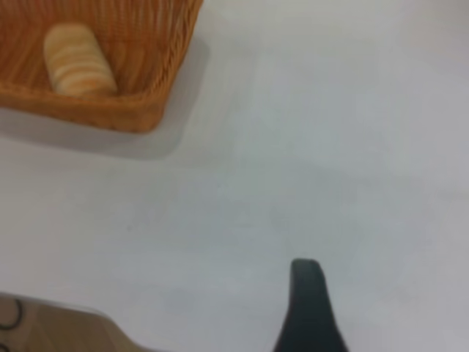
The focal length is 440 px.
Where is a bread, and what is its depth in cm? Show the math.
Location: (77, 59)
Opposite edges: (47, 70), (103, 54)
Size in pixels = √((103 - 47)² + (70 - 54)²) = 58 px
Actual size ≈ 6.6 cm
Distance from the camera = focal length · actual size / size in pixels = 440 · 6.6 / 58 = 50.1 cm
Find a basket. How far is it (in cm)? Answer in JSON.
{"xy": [110, 110], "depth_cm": 46.2}
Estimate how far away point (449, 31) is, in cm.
63.3
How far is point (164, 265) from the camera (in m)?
0.45
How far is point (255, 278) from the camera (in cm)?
44.4
